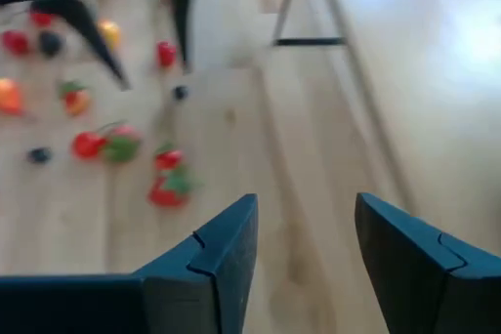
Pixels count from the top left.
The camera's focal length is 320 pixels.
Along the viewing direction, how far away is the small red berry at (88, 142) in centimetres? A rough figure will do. 29cm
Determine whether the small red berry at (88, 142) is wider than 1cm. Yes
